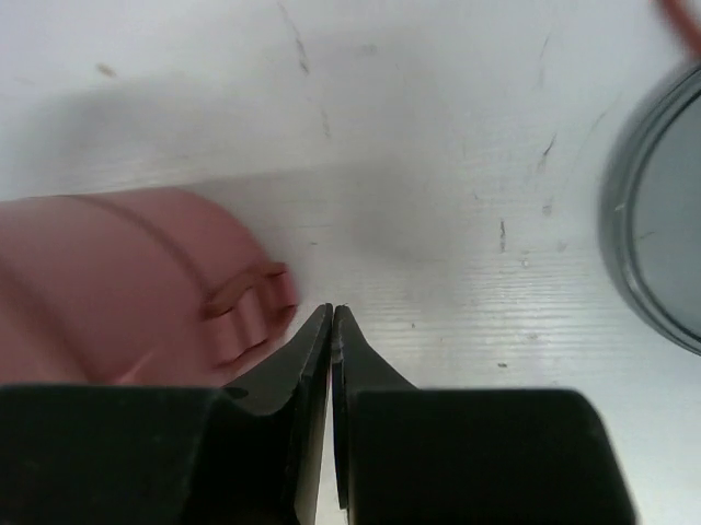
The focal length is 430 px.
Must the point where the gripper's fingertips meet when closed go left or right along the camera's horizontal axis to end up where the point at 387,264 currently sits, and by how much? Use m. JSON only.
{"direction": "right", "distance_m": 0.026}

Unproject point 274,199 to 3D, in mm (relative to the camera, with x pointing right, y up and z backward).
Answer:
(-42, 38, -238)

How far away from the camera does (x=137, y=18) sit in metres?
0.231

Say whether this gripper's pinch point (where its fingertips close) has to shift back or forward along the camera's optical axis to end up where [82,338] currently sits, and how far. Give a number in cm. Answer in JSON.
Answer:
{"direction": "back", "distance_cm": 2.4}

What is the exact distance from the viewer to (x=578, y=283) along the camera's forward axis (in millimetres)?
215

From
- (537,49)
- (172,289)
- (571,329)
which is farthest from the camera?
(571,329)

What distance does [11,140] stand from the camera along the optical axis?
0.264m

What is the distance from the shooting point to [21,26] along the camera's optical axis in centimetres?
24.5

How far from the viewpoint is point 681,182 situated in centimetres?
18.2

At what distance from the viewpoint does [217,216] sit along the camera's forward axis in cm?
23.2

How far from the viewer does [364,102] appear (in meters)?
0.217

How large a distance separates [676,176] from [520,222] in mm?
66

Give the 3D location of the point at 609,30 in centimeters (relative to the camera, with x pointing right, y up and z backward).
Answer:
(11.5, 10.7, -18.9)

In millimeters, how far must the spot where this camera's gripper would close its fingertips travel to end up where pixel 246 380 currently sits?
67

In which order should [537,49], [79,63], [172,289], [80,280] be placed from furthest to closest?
[79,63] > [537,49] > [172,289] > [80,280]

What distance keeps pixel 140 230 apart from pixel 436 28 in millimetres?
163

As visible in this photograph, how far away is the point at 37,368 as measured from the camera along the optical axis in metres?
0.118

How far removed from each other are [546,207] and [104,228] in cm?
19.7

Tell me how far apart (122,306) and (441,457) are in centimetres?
13.9

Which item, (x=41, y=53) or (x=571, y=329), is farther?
(x=41, y=53)

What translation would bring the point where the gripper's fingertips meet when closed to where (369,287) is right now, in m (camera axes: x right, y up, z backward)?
(0.017, 0.007, -0.089)

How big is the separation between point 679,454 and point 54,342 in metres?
0.287

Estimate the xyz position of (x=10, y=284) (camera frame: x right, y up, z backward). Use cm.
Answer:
(-9.8, -0.5, -12.2)

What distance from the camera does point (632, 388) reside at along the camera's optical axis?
8.69 inches

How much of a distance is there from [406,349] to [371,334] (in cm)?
2.1

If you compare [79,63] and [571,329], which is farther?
[79,63]

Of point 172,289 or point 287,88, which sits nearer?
point 172,289
